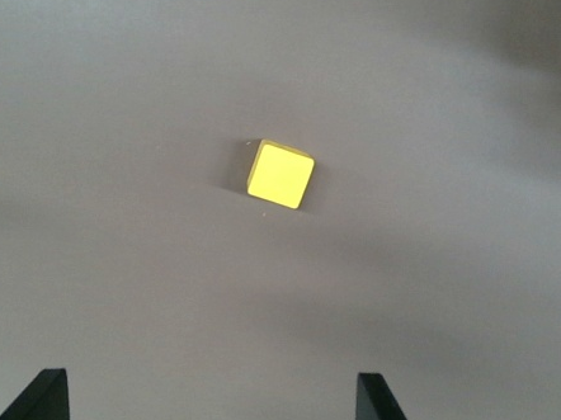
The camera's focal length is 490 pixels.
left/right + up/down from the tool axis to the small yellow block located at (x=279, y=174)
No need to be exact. Aiming the tool tip at the small yellow block located at (x=279, y=174) without moving forward requires 42 mm right and 55 mm up.
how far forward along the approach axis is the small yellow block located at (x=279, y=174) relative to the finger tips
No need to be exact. Projected onto the approach axis, the distance from the fingertips to the small yellow block located at (x=279, y=174) comes to 301 mm.
